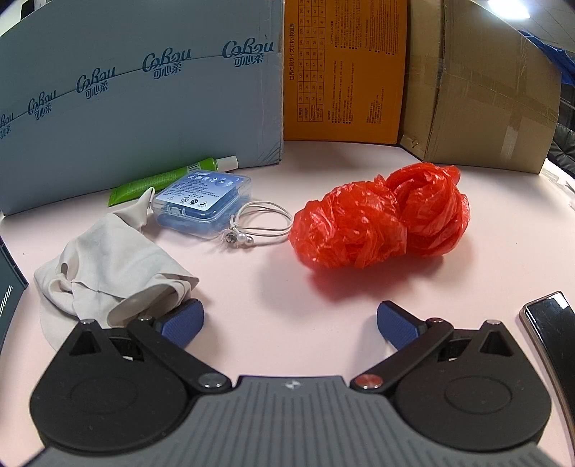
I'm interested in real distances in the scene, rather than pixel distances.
distance the point at (260, 409) to the point at (406, 376) ... 0.04 m
the point at (119, 239) depth ... 0.16 m
the point at (406, 376) z distance from camera ... 0.06 m
